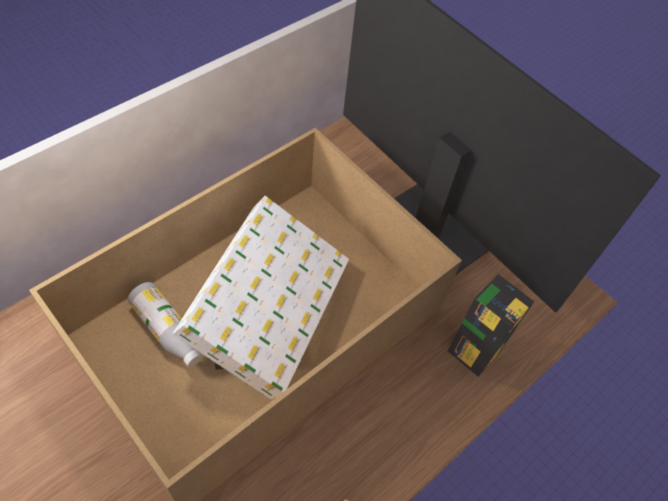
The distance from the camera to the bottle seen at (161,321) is 1137mm.
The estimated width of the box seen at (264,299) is 206mm.
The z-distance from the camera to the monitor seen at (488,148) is 1083mm.
